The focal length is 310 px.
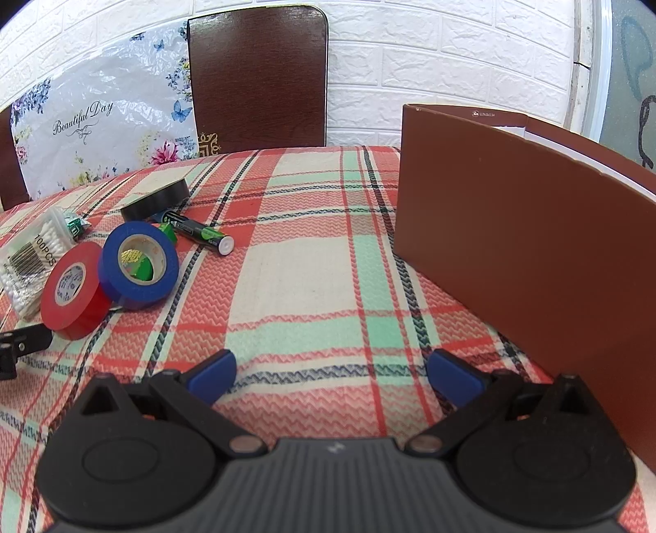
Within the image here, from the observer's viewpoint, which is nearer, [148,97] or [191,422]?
[191,422]

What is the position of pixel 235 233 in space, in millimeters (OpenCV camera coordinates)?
(-83, -41, 240)

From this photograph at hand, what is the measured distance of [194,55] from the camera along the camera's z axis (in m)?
0.324

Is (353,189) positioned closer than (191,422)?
No

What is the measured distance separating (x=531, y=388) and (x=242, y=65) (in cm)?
48.4

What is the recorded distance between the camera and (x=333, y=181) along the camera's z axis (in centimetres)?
30.4

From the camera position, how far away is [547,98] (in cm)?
39.3

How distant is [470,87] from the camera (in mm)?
398

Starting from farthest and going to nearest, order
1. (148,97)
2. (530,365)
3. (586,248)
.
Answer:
(148,97), (530,365), (586,248)

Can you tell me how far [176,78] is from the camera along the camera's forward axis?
342mm

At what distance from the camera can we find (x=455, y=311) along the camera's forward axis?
17.2 cm

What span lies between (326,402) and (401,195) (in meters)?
0.132

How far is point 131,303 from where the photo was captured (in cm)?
15.8

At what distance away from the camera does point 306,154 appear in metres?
0.369

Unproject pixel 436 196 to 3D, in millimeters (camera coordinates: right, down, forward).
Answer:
(57, -49, 160)

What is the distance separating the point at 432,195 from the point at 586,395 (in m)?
0.132

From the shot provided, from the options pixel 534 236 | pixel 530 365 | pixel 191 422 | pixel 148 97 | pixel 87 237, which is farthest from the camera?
pixel 148 97

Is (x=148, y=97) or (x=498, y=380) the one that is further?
(x=148, y=97)

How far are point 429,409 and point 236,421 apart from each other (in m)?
0.084

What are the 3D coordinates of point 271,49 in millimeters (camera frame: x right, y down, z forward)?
(-93, -335, 337)

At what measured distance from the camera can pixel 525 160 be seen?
104 millimetres

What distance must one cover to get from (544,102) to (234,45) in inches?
21.46

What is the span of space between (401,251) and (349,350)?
3.55 inches
